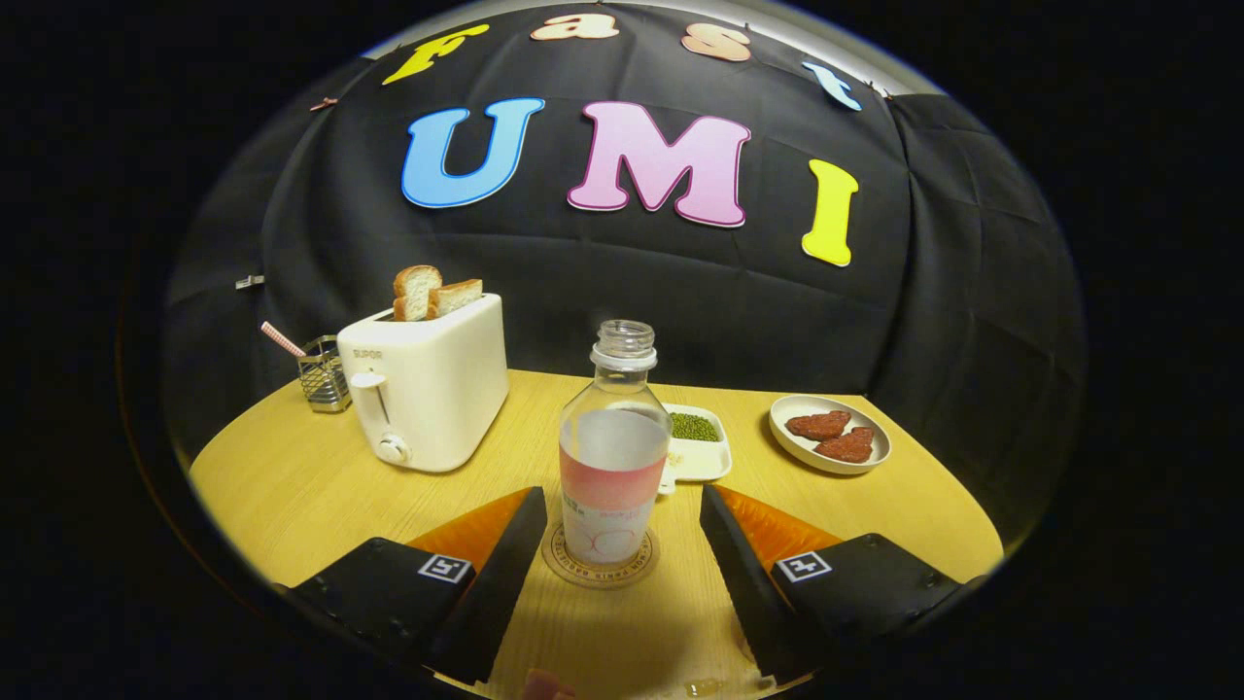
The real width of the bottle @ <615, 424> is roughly 5.0 centimeters.
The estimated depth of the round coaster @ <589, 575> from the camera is 18.0 centimeters.
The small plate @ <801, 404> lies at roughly 46.2 centimeters from the camera.
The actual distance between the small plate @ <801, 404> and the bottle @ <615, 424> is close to 43.9 centimeters.
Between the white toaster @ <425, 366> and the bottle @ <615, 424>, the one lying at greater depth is the white toaster.
